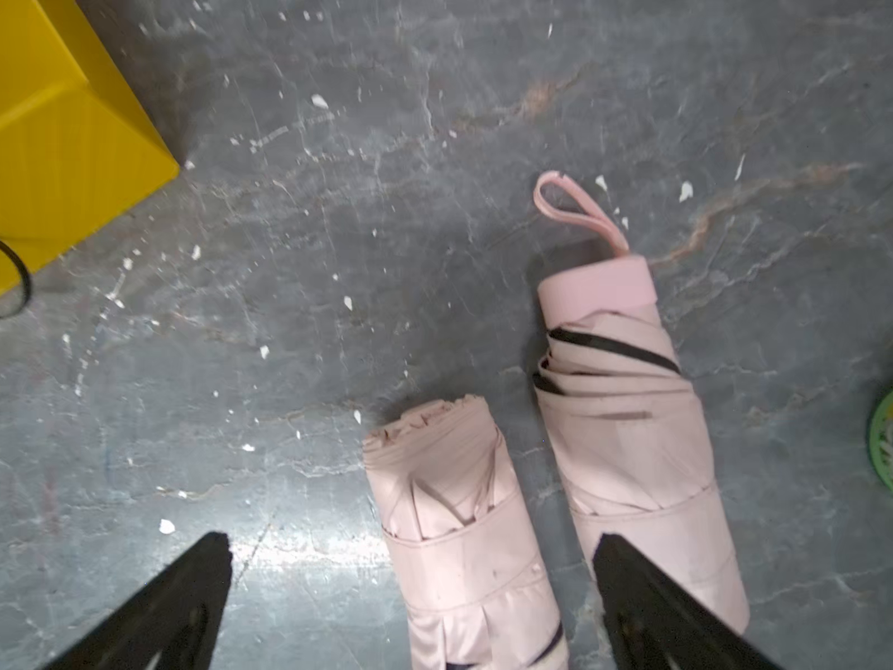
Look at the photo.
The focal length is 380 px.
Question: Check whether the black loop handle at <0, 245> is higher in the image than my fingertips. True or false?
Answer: True.

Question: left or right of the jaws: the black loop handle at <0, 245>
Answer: The black loop handle at <0, 245>? left.

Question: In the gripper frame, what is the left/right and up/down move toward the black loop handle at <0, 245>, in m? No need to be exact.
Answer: Shift 0.19 m left and 0.05 m up.

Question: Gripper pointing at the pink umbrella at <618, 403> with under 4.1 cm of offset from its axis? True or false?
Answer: False.

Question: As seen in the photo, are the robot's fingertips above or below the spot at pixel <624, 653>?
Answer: The robot's fingertips appear above the spot at pixel <624, 653> in the photo.

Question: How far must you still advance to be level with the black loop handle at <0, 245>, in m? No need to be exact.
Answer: Around 0.10 m forward.

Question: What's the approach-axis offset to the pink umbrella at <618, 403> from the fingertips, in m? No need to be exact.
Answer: Approx. 0.07 m.

